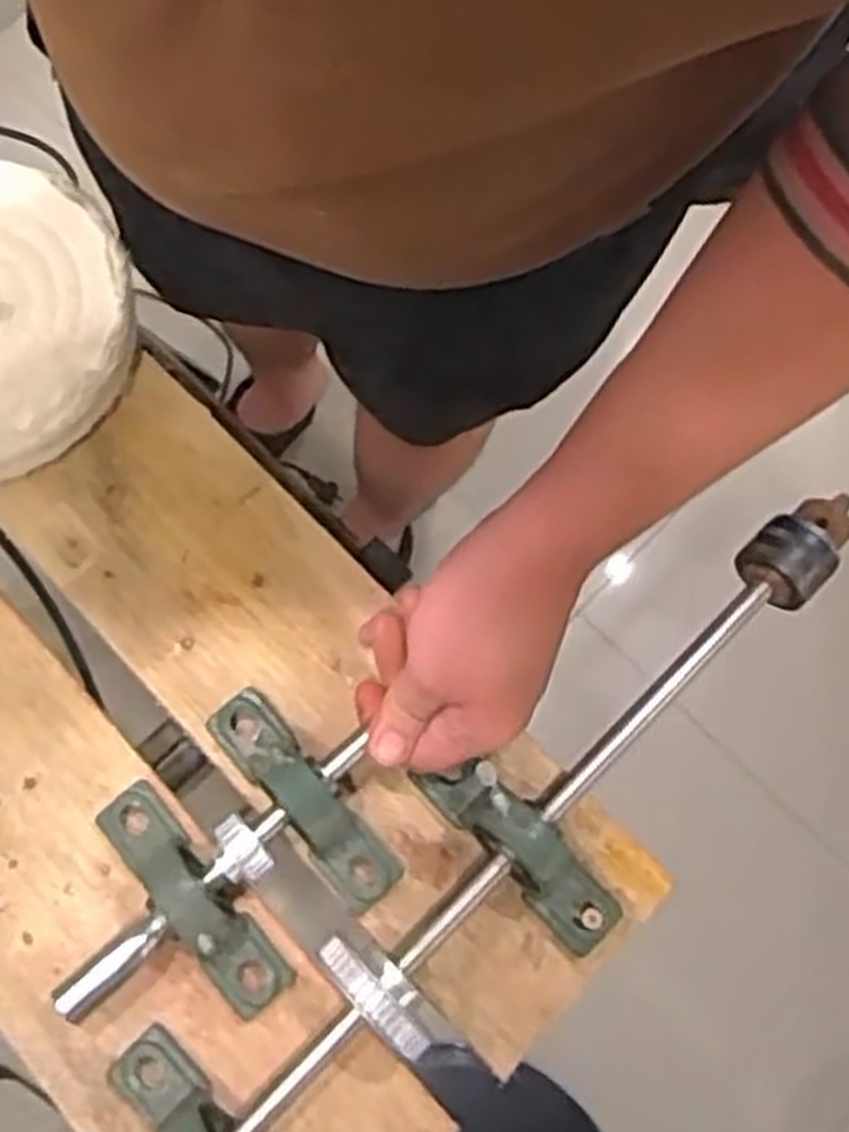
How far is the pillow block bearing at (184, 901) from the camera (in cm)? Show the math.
Endpoints: (115, 798), (273, 1003)
Physical span ≈ 12.3 cm
Span in pixels = √((273 - 115)² + (1003 - 798)²) = 259 px
Focal length ≈ 1080 px
Depth = focal length · physical span / span in pixels = 1080 · 12.3 / 259 = 51.3 cm
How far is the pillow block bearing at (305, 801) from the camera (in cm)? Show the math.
Endpoints: (226, 702), (384, 896)
Physical span ≈ 12.3 cm
Span in pixels = √((384 - 226)² + (896 - 702)²) = 250 px
Depth = focal length · physical span / span in pixels = 1080 · 12.3 / 250 = 53.1 cm
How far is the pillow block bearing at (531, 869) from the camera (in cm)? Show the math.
Endpoints: (431, 775), (592, 952)
Physical span ≈ 11.6 cm
Span in pixels = √((592 - 431)² + (952 - 775)²) = 239 px
Depth = focal length · physical span / span in pixels = 1080 · 11.6 / 239 = 52.4 cm
